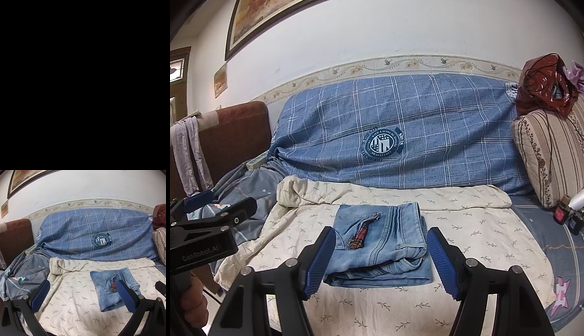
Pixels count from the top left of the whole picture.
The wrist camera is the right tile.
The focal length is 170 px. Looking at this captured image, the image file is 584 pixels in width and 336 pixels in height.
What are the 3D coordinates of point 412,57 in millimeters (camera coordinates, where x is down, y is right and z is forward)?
(-602, 189, 757)

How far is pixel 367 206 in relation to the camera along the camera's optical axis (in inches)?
16.77

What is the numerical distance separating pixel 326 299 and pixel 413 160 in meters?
0.478

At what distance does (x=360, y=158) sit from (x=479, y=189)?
427 mm

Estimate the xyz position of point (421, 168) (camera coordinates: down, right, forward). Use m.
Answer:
(0.000, 0.157, 0.584)

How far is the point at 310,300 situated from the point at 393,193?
0.418 m

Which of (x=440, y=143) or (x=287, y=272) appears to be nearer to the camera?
(x=287, y=272)

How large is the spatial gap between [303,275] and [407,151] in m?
0.554

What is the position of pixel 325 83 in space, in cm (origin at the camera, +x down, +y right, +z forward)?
(-51.1, -30.6, 89.2)

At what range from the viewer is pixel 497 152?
0.507 metres

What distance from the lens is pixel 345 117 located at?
654 mm

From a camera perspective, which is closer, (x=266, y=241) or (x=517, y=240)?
(x=517, y=240)

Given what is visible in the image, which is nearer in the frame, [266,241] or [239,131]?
[266,241]

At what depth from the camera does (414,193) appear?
1.794ft

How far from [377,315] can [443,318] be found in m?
0.115

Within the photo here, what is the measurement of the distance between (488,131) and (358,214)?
1.781 feet

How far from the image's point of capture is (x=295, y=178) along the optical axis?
0.577 metres

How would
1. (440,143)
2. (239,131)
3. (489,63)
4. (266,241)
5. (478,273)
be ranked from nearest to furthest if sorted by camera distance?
(478,273), (266,241), (440,143), (489,63), (239,131)

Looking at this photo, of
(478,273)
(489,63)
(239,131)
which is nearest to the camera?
(478,273)

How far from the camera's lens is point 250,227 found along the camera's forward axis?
40.2 cm

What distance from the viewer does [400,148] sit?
0.596 meters

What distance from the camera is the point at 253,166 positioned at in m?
0.637

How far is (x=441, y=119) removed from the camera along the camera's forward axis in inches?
22.68
